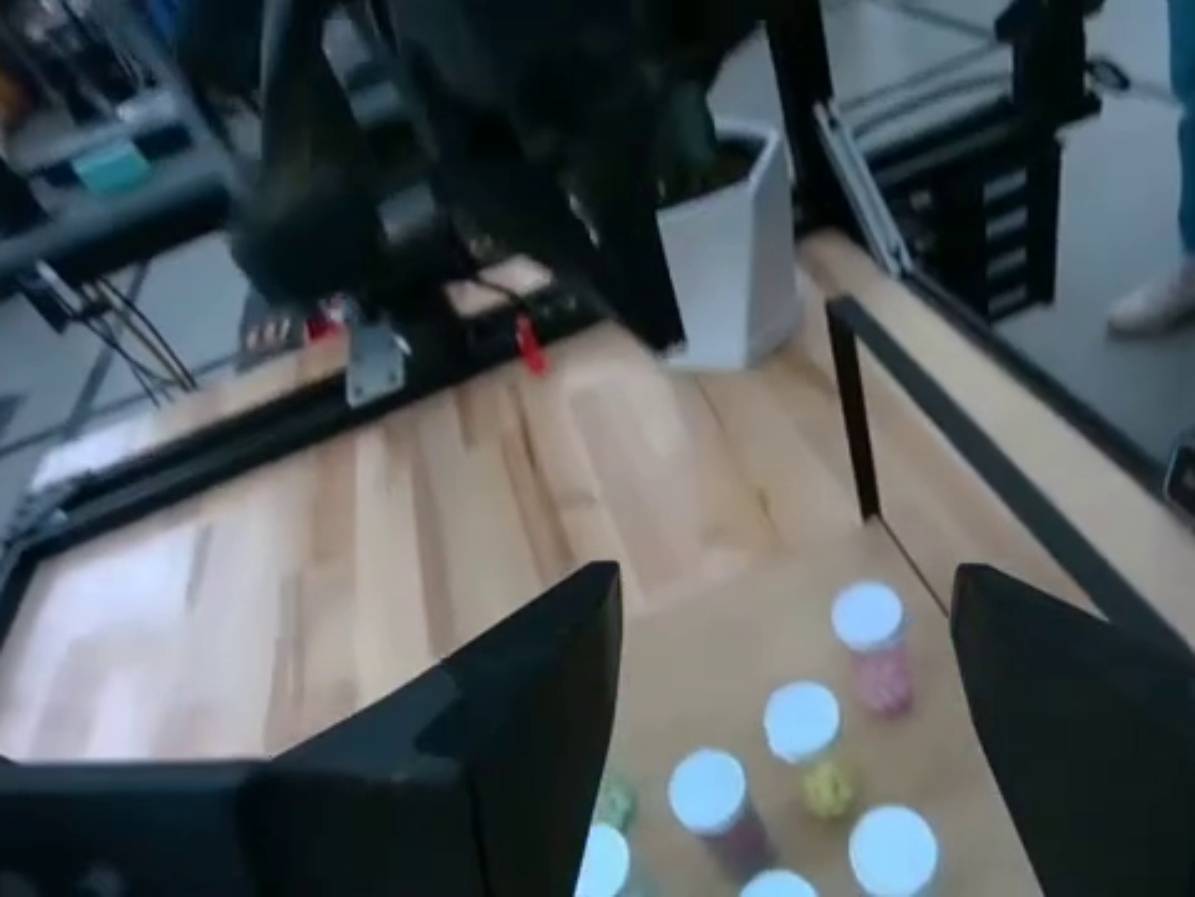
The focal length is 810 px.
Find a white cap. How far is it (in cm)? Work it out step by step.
Location: (890, 843)
Endpoints: (850, 850), (937, 850)
Apparent size = 937 - 850 = 87 px
True size ~ 2.6 cm
Depth = focal length * true size / apparent size = 810 * 2.6 / 87 = 24.2 cm
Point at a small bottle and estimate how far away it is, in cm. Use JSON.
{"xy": [867, 609], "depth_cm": 30.3}
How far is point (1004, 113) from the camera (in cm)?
76.3
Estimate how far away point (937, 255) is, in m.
0.786
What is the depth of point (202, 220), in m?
0.841
